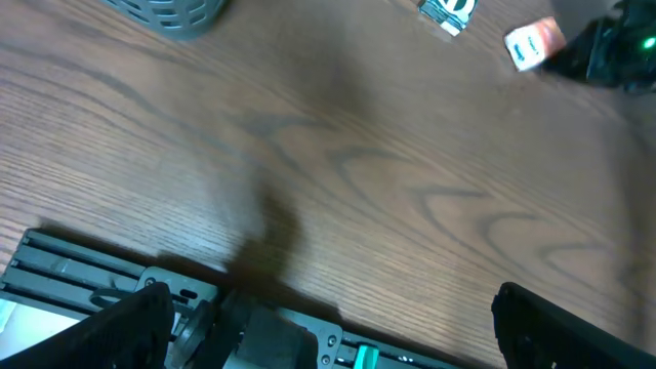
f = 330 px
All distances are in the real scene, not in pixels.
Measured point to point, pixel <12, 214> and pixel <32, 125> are 8.4 cm apart.
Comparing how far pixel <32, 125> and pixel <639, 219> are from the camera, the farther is pixel <639, 219>.
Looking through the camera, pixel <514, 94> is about 44.8 cm away.
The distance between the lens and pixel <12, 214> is 30.1 cm.
